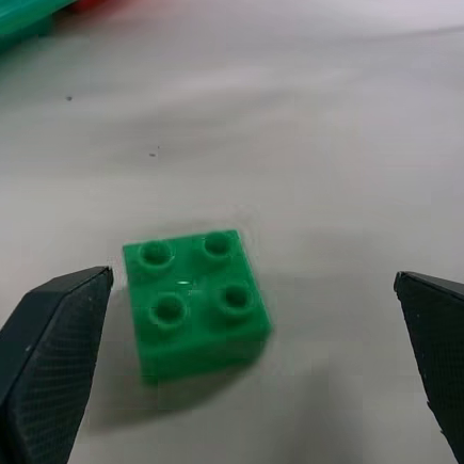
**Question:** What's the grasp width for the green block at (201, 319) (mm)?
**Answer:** 32 mm

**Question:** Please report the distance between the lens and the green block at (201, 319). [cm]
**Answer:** 10.4 cm

